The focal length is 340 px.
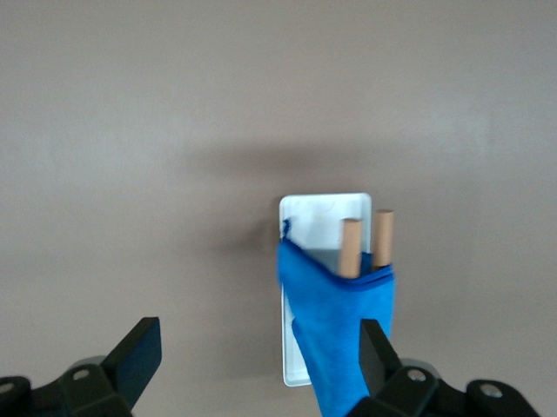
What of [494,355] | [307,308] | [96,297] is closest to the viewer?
[307,308]

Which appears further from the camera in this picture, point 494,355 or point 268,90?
point 494,355

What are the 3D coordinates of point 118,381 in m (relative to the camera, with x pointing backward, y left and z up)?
(-0.115, 0.056, -0.058)

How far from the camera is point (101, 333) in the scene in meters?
0.381

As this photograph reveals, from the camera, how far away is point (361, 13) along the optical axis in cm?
36.9

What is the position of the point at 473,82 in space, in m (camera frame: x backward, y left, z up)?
(-0.401, -0.231, 0.156)

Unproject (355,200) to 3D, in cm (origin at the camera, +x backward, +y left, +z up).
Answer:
(-39.4, -8.7, 1.4)

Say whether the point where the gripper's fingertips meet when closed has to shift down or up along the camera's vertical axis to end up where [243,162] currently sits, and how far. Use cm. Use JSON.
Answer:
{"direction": "up", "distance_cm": 11.7}

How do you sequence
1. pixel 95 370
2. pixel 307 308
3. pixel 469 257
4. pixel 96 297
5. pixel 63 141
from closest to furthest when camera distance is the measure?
pixel 95 370 < pixel 307 308 < pixel 63 141 < pixel 96 297 < pixel 469 257

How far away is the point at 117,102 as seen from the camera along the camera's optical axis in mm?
346

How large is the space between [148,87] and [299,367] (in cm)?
37.2

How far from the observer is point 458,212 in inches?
16.76

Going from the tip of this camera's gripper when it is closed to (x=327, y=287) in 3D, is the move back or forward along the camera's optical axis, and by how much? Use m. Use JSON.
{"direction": "forward", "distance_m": 0.126}

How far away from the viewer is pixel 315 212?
1.286ft

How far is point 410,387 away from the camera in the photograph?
0.099 metres

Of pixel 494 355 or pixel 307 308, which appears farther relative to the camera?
pixel 494 355

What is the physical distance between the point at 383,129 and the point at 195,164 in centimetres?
21.9

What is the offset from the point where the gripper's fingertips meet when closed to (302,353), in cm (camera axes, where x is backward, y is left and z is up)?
(-18.6, -3.2, -8.5)

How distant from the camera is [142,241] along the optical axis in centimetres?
37.2

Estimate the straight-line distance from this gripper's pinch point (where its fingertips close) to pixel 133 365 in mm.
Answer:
60

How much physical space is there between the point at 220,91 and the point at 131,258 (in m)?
0.207

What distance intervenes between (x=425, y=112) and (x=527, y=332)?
0.348 m

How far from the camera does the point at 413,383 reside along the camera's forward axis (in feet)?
0.330

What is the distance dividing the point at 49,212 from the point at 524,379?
65.8 cm

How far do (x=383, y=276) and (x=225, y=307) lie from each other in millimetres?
195

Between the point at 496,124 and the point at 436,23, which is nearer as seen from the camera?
the point at 436,23

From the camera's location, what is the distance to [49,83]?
33.3 cm
